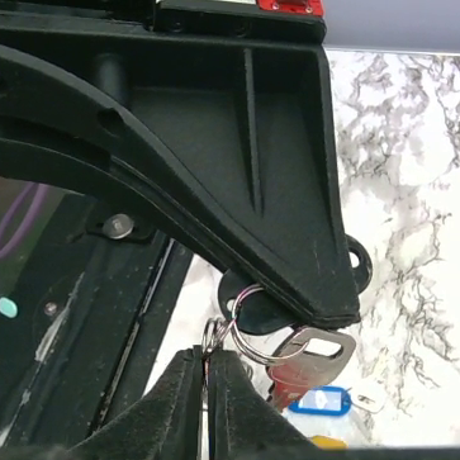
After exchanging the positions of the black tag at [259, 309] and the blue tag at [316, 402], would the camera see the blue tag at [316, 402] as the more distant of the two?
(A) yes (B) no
(B) no
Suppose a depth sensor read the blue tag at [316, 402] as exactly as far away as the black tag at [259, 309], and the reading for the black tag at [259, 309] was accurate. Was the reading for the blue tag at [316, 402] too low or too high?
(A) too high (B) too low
(B) too low
